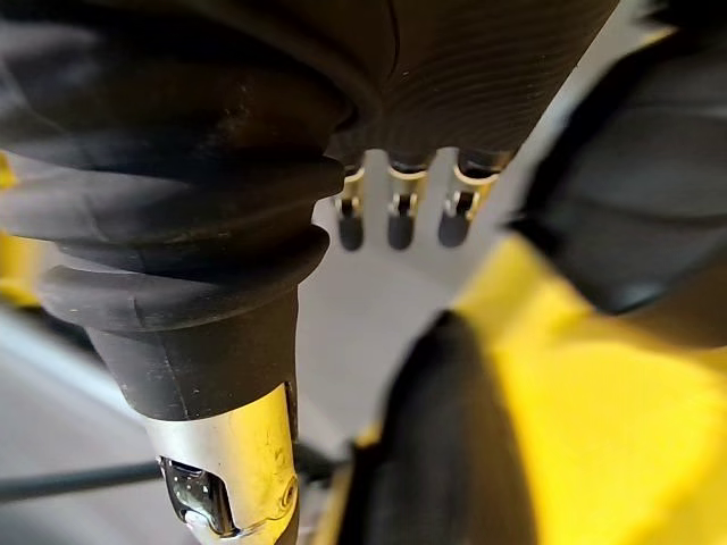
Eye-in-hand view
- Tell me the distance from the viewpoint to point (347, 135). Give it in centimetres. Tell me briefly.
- It's 8.0 cm away.
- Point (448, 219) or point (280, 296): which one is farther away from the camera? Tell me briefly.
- Point (448, 219) is the farther one.
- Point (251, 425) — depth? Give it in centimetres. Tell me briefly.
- Around 8.0 cm.
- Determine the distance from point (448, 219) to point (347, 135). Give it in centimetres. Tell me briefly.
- Approximately 9.3 cm.
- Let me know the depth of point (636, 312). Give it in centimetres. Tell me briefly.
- The camera is 12.1 cm from point (636, 312).
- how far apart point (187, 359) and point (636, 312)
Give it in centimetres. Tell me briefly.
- Looks like 14.4 cm.
